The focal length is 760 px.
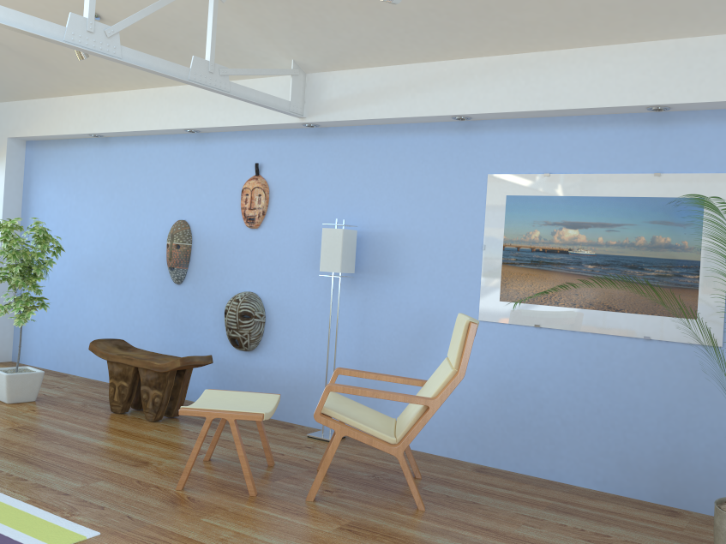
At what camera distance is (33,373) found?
576 cm

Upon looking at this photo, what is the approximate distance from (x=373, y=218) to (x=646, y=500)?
247 centimetres

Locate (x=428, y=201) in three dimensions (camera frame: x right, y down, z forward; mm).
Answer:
(437, -472, 5089)

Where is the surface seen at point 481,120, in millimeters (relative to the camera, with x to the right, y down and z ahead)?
(763, -979, 4888)

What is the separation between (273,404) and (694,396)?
7.64ft

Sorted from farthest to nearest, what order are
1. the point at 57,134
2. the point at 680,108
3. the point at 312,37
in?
the point at 57,134 > the point at 312,37 > the point at 680,108

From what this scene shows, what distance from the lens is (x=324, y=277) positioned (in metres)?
5.54

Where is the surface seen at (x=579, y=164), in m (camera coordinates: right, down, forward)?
(1.29, -0.65, 4.55)

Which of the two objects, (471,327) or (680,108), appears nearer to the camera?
(471,327)

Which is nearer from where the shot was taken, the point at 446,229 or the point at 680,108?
the point at 680,108

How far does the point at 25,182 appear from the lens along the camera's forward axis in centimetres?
750

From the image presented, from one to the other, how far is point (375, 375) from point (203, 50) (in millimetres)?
2721

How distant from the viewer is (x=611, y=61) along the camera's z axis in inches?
167

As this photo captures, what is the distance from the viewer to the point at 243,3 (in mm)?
4789

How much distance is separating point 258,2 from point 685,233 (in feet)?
9.52

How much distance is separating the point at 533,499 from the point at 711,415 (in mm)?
1066

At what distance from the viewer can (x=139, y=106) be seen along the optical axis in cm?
634

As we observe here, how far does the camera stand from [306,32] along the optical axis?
16.1ft

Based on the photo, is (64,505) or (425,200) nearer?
(64,505)

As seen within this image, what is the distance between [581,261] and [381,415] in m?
1.49

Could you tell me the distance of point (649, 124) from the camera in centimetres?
433

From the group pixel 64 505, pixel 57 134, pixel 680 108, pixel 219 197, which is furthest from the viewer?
pixel 57 134

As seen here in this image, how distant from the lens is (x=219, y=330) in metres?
6.08
